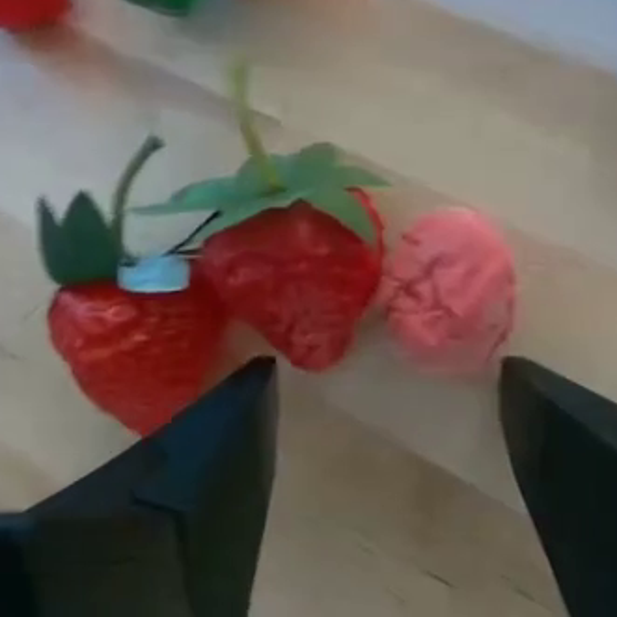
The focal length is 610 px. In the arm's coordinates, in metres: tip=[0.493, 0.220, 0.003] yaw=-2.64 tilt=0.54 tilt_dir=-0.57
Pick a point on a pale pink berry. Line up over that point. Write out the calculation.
Pale pink berry: pixel (450, 291)
Going straight down, the gripper lands at: (412, 384)
Gap right in the image ≈ 0.009 m
Gap up in the image ≈ 0.016 m
Image right, in the arm's axes = (cos(yaw), sin(yaw)) = (cos(-2.64), sin(-2.64)) = (-0.877, -0.481)
Image up, in the arm's axes = (-sin(yaw), cos(yaw)) = (0.481, -0.877)
Move = gap right × image right + gap up × image up = 0.009 × (-0.877, -0.481) + 0.016 × (0.481, -0.877) = (0.000, -0.018) m
Goal = tip + move = (0.493, 0.220) + (0.000, -0.018) = (0.493, 0.202) m
Distance to move = √(0.000² + (-0.018)²) = 0.018 m
Lined up already (within 0.02 m)? 0.018 < 0.02, so yes
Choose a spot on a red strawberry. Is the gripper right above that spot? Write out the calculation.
Red strawberry: pixel (297, 276)
Going straight down, the gripper lands at: (412, 384)
Gap right in the image ≈ -0.015 m
Gap up in the image ≈ 0.018 m
Image right, in the arm's axes = (cos(yaw), sin(yaw)) = (cos(-2.64), sin(-2.64)) = (-0.877, -0.481)
Image up, in the arm's axes = (-sin(yaw), cos(yaw)) = (0.481, -0.877)
Move = gap right × image right + gap up × image up = -0.015 × (-0.877, -0.481) + 0.018 × (0.481, -0.877) = (0.022, -0.009) m
Goal = tip + move = (0.493, 0.220) + (0.022, -0.009) = (0.515, 0.211) m
Distance to move = √(0.022² + (-0.009)²) = 0.024 m
Lined up (within 0.02 m)? 0.024 ≥ 0.02, so no
